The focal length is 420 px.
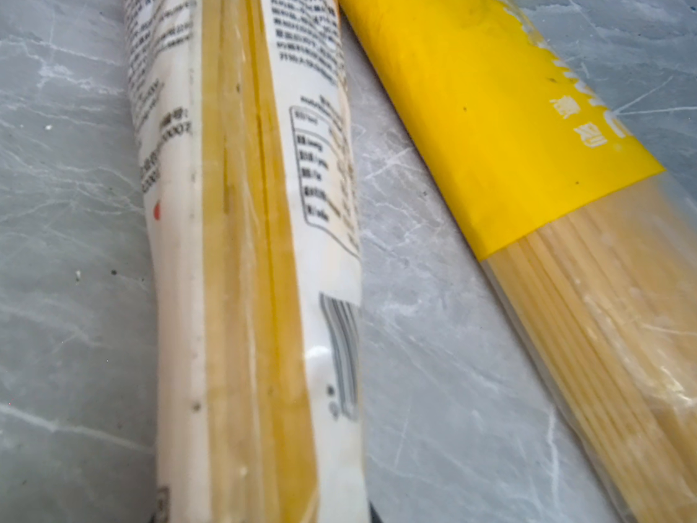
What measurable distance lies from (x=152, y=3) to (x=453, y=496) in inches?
6.21

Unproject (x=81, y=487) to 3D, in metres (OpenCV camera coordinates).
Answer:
(-0.067, 0.053, 0.094)

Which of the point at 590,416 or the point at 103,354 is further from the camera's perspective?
the point at 590,416

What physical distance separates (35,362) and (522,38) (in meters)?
0.202

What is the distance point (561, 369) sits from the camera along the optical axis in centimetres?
15.3

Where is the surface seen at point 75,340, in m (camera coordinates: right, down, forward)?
(-0.077, 0.021, 0.105)

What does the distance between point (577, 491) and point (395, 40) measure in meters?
0.161

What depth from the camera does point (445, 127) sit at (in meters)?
0.165

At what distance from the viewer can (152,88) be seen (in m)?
0.094

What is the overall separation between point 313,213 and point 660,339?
117mm

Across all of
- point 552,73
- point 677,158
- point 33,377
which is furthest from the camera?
point 677,158

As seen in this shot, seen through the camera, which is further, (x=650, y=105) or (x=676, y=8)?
(x=676, y=8)

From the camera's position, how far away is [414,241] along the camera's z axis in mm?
162

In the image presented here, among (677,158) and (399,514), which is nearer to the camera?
(399,514)

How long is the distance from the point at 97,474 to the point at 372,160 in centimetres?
13.6

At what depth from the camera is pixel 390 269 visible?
0.154m

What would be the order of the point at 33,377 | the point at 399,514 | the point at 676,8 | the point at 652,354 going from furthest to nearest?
the point at 676,8 → the point at 652,354 → the point at 399,514 → the point at 33,377

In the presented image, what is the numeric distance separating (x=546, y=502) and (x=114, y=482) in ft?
0.420

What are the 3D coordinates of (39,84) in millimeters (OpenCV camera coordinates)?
(-109, -59, 128)

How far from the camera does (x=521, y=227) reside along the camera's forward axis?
0.155 meters

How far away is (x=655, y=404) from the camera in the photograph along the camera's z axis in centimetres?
14.2

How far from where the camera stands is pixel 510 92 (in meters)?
0.166

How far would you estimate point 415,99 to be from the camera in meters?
0.170
